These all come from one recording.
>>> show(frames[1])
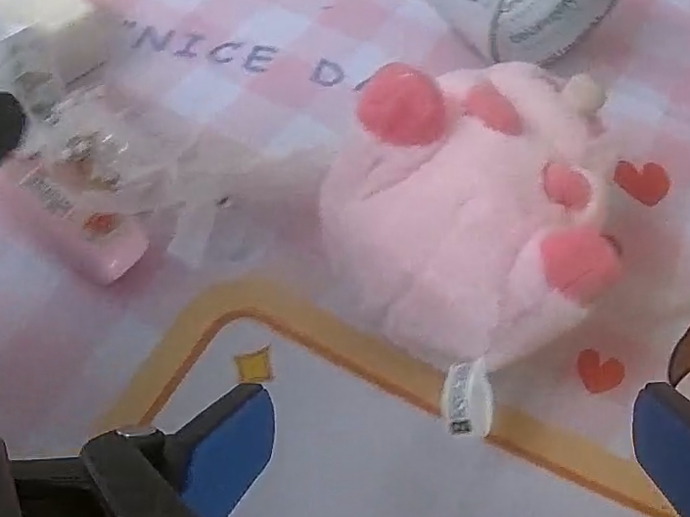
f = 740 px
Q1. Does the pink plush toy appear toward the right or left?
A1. right

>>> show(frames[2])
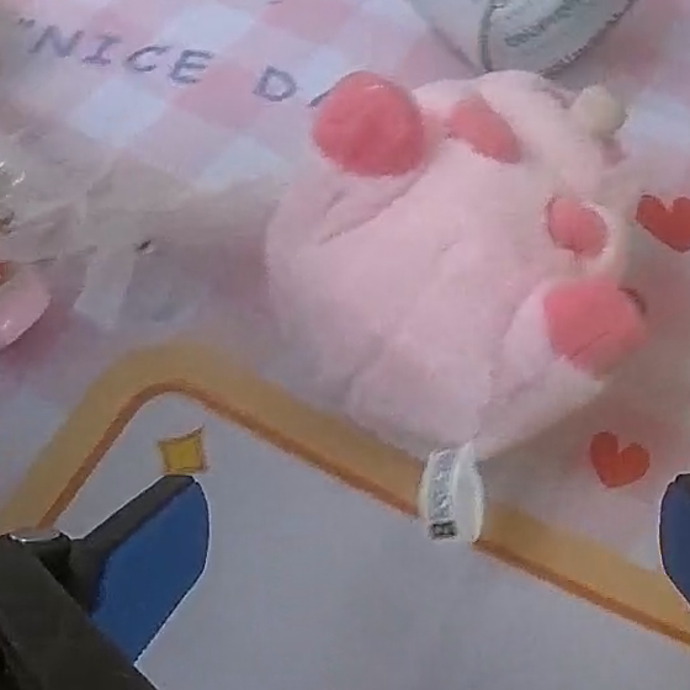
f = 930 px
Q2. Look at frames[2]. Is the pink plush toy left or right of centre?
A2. right

